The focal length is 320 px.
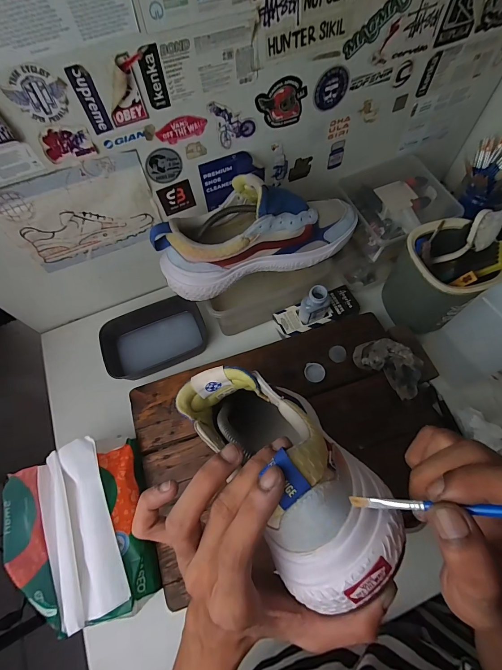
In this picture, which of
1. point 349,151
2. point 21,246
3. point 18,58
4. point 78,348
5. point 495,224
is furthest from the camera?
point 78,348

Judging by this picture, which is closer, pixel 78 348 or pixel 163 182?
pixel 163 182

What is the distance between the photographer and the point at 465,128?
23.54 inches

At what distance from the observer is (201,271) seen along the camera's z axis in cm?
43.1

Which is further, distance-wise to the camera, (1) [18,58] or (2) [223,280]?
(2) [223,280]

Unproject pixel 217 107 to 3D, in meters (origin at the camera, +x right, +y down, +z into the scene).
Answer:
(-0.041, -0.277, 0.386)

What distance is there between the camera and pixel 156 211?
471 mm

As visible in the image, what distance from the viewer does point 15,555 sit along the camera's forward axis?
346 millimetres

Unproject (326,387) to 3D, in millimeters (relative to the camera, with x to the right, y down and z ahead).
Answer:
(114, 79, 477)

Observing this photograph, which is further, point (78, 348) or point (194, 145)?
point (78, 348)

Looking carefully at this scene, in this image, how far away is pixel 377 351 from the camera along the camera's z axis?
46.7 cm

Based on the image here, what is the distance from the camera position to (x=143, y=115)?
1.181ft

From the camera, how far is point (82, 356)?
0.602 m

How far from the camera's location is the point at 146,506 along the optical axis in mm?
212

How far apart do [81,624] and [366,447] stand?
37.9 cm

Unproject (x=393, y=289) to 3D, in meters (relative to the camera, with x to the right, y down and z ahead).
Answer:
(0.241, -0.077, 0.537)

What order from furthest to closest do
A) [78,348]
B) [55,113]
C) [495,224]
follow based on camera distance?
[78,348] > [495,224] > [55,113]

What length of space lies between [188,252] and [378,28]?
35.3 cm

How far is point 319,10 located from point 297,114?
0.102m

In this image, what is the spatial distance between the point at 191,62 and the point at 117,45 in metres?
0.073

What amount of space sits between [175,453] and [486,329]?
442 mm

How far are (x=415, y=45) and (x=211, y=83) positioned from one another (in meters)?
0.285

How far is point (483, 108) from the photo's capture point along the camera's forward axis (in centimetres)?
57.1
